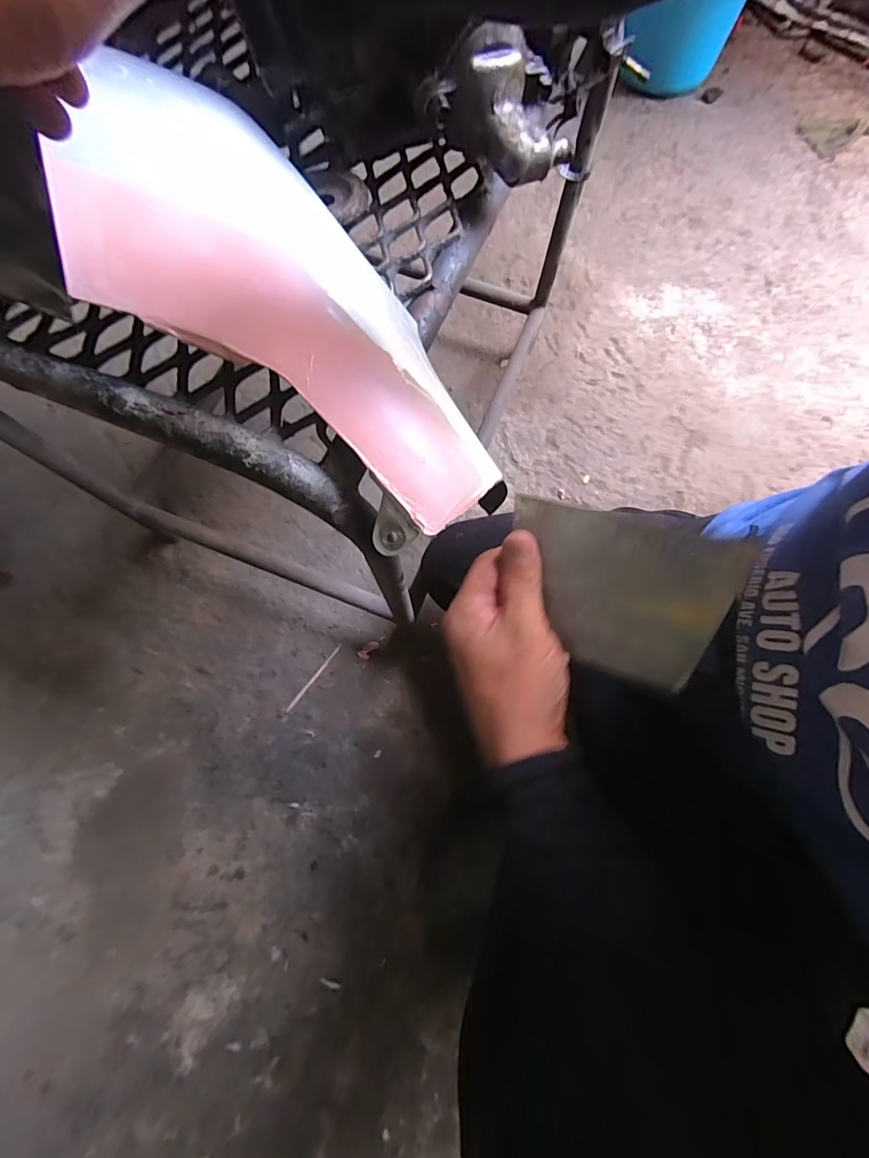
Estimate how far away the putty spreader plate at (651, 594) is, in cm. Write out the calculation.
Edges: (514, 505), (747, 581)
Real span ≈ 13.5 cm
Span in pixels = √((747 - 514)² + (581 - 505)²) = 245 px
Focal length ≈ 440 px
Distance = focal length × real span / span in pixels = 440 × 13.5 / 245 = 24.2 cm
